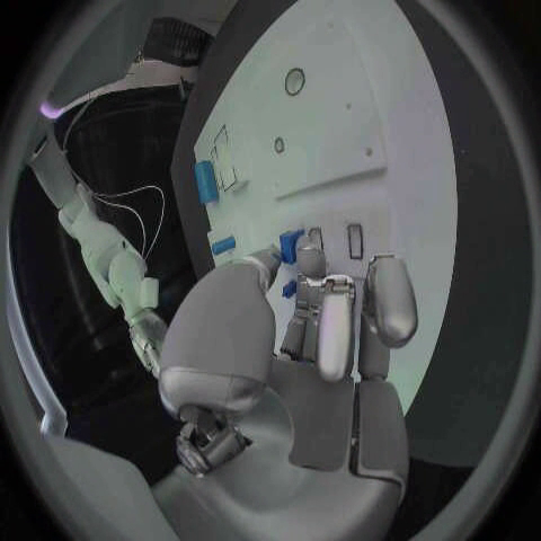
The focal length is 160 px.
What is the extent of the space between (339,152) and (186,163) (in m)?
0.414

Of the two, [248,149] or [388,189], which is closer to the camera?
[388,189]

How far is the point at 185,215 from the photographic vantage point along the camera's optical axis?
0.464 meters

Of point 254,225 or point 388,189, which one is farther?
point 254,225

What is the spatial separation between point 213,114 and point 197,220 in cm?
24.2

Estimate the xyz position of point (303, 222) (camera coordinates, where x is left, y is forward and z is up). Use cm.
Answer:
(-3.0, 14.1, 3.7)

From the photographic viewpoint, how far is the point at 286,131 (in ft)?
0.387

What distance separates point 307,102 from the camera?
95 mm

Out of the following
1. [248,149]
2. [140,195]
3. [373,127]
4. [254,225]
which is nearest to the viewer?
[373,127]

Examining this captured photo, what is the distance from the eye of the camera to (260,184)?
169 millimetres

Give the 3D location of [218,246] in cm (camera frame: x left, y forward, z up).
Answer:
(8.1, 21.8, 2.9)

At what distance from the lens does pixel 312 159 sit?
4.42 inches

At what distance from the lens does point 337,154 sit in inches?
3.81

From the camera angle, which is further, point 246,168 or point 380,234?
point 246,168

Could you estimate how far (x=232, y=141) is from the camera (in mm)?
168

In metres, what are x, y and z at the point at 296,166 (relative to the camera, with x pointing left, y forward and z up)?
(-0.022, 0.125, 0.076)

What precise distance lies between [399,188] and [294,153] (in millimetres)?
90

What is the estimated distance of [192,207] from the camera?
0.393m

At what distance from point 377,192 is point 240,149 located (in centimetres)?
15.7

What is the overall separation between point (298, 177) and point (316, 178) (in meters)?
0.019

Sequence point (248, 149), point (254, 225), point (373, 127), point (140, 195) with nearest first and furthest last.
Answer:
1. point (373, 127)
2. point (248, 149)
3. point (254, 225)
4. point (140, 195)

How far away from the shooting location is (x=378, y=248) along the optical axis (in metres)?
0.098

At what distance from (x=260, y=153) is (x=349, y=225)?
0.367 feet
